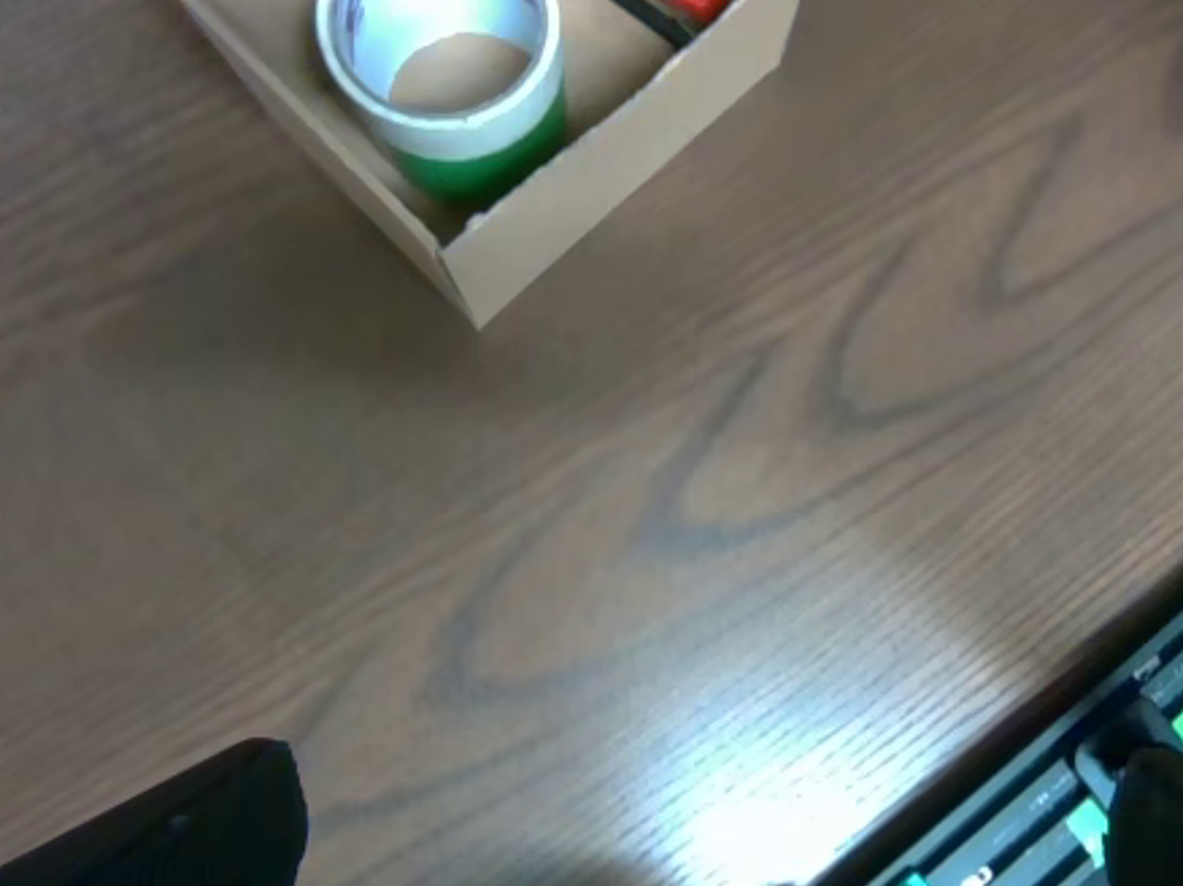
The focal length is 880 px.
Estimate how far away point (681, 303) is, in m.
0.40
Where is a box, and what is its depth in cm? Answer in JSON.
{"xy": [649, 93], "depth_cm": 31.5}
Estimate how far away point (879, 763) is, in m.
0.39
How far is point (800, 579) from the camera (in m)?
0.39
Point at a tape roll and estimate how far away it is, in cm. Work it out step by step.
Pixel: (468, 152)
Opposite edges: (349, 97), (563, 97)
Apparent size = 563 - 349 = 214 px
Real size ~ 7.9 cm
Distance from the camera = focal length * real size / apparent size = 880 * 7.9 / 214 = 32.5 cm
